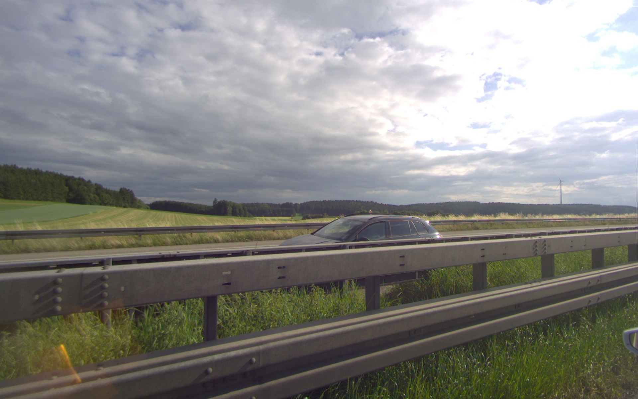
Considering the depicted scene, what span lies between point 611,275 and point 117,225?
51.8 feet

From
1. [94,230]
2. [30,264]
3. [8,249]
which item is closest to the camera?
[30,264]

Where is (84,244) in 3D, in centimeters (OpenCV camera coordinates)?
(-904, 155, 1247)

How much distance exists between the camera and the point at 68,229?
1244 cm

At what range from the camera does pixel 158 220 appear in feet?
48.7

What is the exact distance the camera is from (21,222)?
12404 millimetres

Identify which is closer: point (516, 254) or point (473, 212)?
point (516, 254)

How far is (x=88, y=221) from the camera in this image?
45.6ft

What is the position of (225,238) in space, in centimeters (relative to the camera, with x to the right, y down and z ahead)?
(-444, 161, 1519)

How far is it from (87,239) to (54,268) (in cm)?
537

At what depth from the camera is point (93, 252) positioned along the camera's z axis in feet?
34.3

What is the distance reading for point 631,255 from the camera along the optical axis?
17.3 ft

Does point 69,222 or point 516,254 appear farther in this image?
point 69,222

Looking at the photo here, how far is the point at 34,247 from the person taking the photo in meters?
11.7

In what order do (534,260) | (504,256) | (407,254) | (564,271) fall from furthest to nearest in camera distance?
(407,254), (534,260), (564,271), (504,256)

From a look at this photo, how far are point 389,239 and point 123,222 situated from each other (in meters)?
12.8

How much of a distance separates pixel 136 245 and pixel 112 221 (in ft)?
8.06

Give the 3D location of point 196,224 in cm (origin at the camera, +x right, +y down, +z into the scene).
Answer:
(-564, 100, 1480)

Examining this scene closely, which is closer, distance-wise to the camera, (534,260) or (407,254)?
(534,260)

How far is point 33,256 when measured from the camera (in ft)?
31.9

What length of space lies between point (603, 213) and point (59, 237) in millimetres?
47441

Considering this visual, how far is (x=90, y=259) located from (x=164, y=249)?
7.24 feet

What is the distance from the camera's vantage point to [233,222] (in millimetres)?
15681
